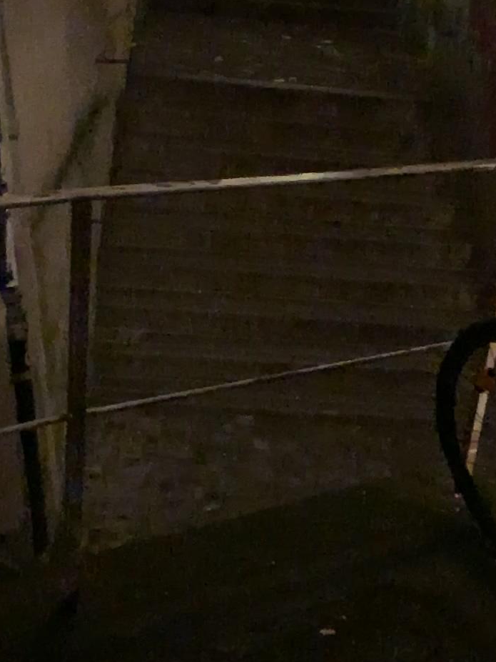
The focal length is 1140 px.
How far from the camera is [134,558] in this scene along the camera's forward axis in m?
2.58

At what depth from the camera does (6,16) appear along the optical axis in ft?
13.5

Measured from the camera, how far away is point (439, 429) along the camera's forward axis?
106 inches

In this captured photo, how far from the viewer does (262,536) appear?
272 centimetres

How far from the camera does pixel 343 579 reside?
257 cm

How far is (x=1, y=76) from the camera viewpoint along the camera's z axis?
3944 millimetres
